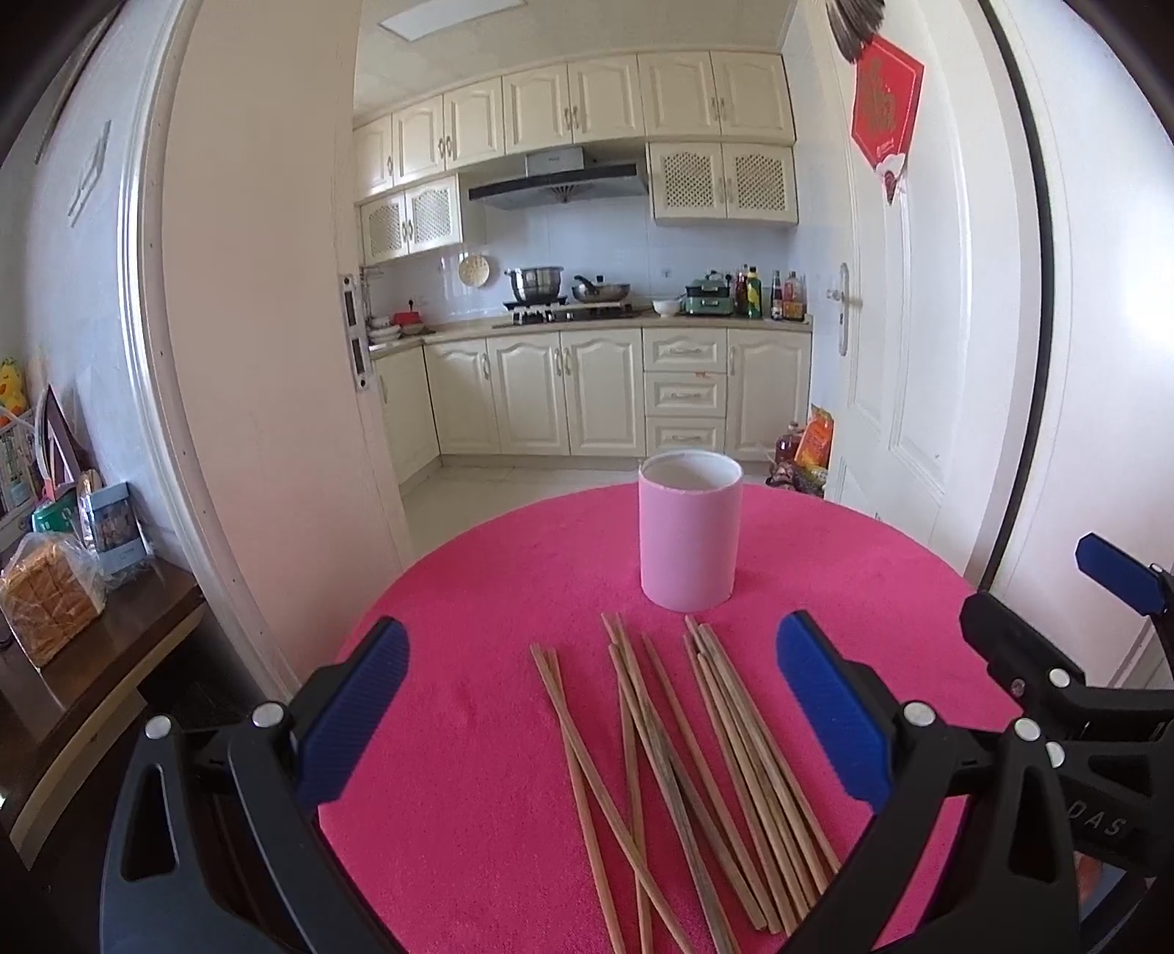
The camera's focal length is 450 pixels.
Give a pixel on the round pink table, and its distance along the optical axis in cm.
469,734, 24.9 centimeters
